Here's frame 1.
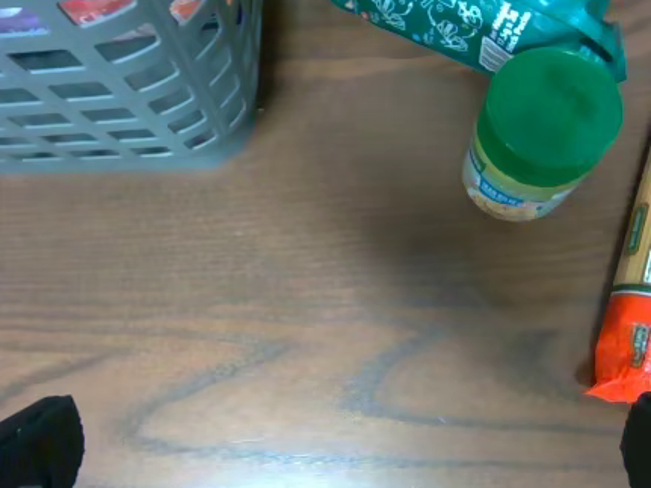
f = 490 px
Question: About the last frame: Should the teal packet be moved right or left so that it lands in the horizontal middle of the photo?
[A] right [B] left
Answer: B

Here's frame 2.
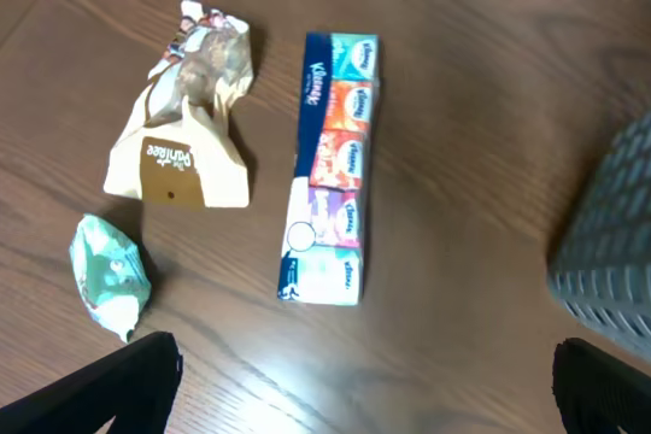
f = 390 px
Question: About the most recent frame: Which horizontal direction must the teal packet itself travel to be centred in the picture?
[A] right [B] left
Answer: A

